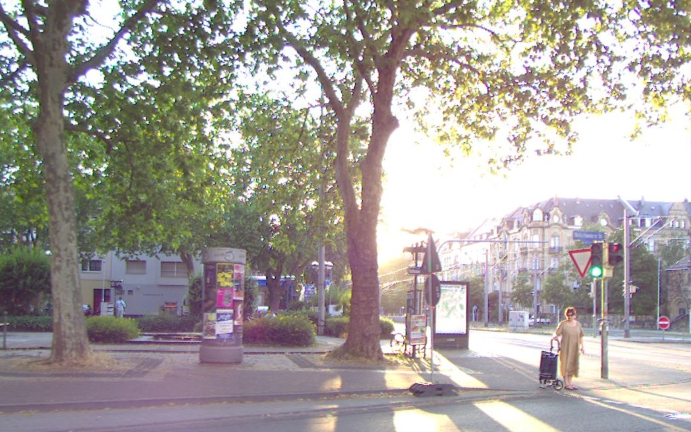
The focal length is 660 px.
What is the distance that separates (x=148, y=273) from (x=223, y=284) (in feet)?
211

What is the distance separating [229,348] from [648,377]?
9.87 m

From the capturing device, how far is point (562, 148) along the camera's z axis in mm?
20662

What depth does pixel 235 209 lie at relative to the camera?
2103 inches

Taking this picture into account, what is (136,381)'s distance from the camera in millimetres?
11828

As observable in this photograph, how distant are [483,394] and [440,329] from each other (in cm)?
1255

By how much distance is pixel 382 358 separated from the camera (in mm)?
17523

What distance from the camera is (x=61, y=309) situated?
14340mm

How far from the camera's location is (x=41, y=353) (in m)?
14.7

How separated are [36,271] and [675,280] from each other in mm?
73663

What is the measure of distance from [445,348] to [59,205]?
1264 centimetres

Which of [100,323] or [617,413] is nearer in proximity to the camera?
[617,413]

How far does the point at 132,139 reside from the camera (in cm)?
1929

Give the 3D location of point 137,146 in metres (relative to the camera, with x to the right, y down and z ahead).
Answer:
(-6.30, -2.00, 19.92)

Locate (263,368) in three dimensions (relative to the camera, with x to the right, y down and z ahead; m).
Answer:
(-1.79, 3.18, 14.06)

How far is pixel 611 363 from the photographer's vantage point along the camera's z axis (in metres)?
17.8

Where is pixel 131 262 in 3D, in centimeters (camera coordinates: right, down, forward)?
(-2546, 526, 7709)

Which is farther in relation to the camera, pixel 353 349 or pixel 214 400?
pixel 353 349

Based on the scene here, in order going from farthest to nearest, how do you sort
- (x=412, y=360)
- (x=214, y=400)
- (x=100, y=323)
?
1. (x=100, y=323)
2. (x=412, y=360)
3. (x=214, y=400)

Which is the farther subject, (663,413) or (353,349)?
(353,349)

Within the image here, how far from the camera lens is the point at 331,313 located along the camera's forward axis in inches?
1344

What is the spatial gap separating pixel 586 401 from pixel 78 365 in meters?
9.91

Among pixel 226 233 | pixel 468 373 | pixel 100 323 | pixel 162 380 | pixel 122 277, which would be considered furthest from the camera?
pixel 122 277
